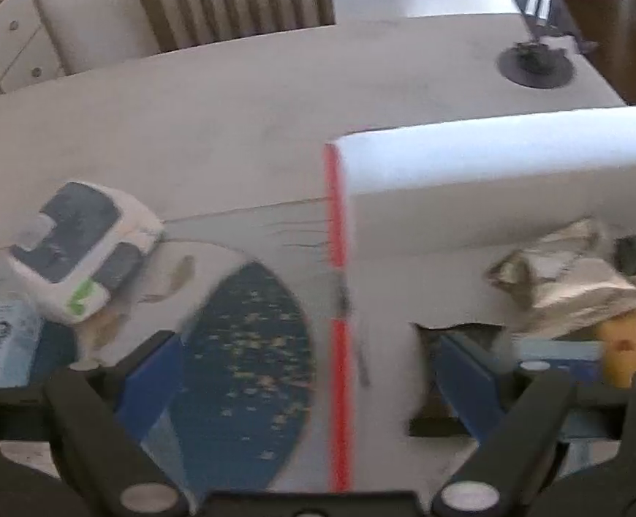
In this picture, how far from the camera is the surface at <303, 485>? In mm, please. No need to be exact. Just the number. 296
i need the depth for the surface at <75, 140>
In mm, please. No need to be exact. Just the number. 557
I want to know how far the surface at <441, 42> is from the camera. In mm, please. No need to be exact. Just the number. 567
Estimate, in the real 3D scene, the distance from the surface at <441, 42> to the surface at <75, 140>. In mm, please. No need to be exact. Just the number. 427
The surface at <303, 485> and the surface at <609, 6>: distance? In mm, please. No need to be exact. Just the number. 2509
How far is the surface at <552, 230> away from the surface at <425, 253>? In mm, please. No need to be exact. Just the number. 94
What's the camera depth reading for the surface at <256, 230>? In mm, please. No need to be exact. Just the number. 428
